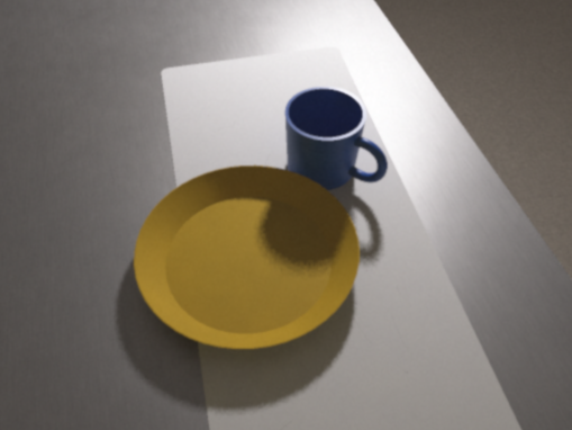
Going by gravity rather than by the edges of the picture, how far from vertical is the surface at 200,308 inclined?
Approx. 90°
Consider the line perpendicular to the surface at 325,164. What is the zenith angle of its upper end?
Approx. 87°
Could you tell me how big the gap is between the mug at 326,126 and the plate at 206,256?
Approx. 0.7 centimeters
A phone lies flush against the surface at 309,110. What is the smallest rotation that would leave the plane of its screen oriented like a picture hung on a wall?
Approx. 2°
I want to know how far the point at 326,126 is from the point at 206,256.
Approx. 19.8 centimeters
